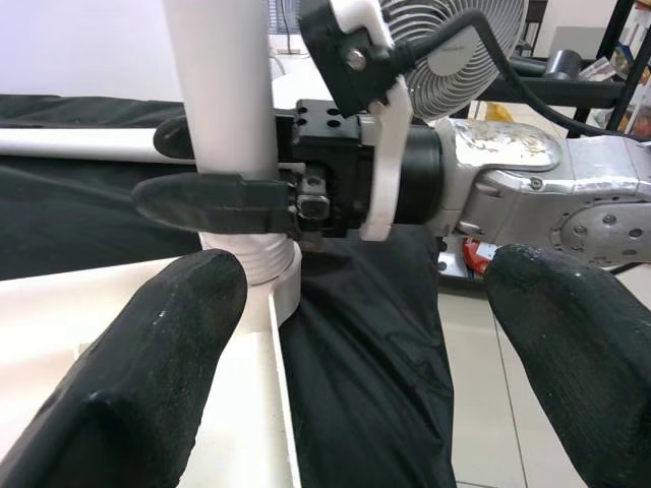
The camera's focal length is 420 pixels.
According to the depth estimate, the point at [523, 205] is 172mm from the camera.
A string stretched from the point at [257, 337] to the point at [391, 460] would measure 83mm.
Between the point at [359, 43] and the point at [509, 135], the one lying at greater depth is the point at [509, 135].
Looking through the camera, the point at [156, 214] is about 168mm away.
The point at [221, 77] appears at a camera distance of 147mm.
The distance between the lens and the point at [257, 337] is 205mm.
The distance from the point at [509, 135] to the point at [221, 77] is 124mm.
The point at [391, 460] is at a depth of 165mm.
